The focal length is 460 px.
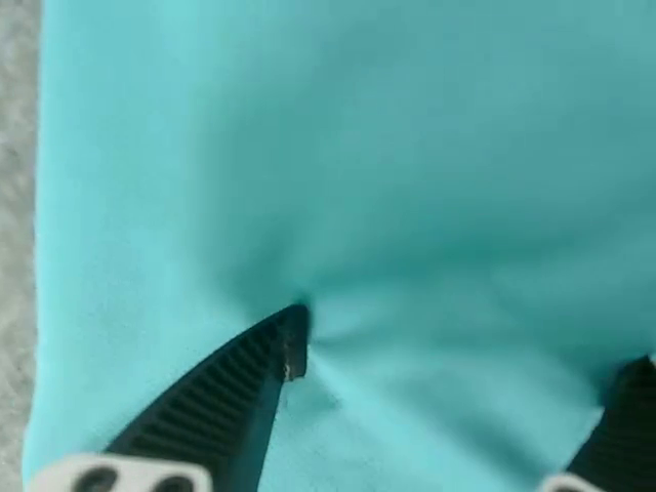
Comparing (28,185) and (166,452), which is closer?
(166,452)

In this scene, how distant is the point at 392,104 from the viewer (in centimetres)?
10.7

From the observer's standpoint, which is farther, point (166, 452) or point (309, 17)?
point (309, 17)

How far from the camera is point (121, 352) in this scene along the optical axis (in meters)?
0.136

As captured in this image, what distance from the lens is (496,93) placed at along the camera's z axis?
0.106 m

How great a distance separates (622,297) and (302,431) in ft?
0.302

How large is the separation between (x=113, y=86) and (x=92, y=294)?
0.058m

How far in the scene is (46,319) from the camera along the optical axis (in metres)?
0.140

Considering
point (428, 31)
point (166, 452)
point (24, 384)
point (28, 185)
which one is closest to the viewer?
point (166, 452)

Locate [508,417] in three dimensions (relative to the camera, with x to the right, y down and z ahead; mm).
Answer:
(45, 45, 123)

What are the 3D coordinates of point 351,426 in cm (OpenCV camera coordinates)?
(0.4, 5.1, 13.1)

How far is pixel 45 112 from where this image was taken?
0.124m

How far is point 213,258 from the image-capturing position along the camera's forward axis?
0.410 feet

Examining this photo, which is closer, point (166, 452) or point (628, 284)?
point (166, 452)

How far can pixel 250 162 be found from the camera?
4.55 inches

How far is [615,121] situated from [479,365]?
66 mm

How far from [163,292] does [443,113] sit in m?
0.088

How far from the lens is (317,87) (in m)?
0.111

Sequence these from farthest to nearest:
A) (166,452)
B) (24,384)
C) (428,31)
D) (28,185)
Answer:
(24,384) > (28,185) > (428,31) > (166,452)

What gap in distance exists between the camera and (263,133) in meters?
0.114

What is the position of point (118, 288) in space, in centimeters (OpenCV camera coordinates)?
(-6.2, 1.2, 13.1)

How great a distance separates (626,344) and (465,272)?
0.043 meters

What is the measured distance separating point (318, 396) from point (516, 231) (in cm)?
6.9
